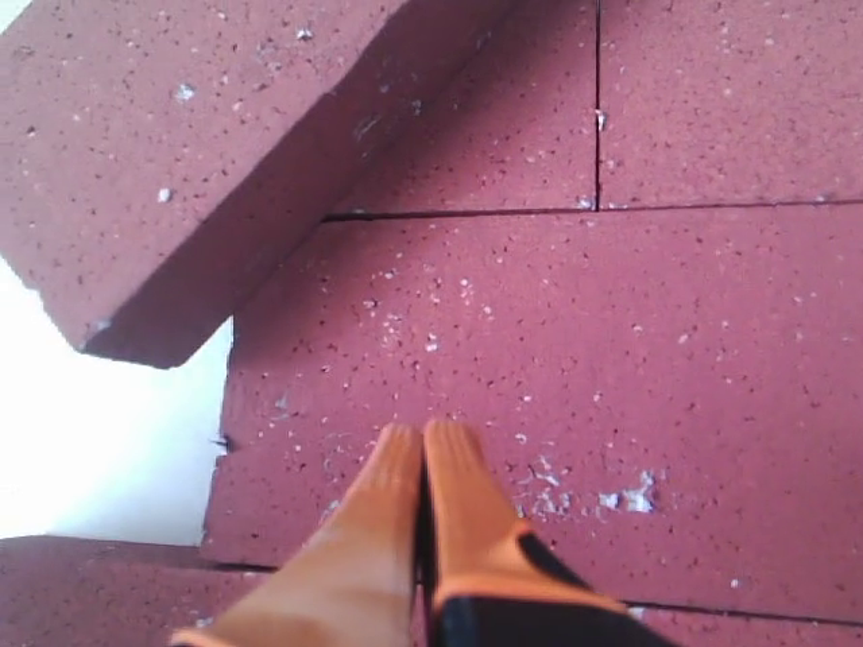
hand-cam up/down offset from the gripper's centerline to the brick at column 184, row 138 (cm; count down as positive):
-4.5
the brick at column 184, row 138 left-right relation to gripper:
left
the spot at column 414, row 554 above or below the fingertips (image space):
below
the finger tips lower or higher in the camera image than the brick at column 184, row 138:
lower
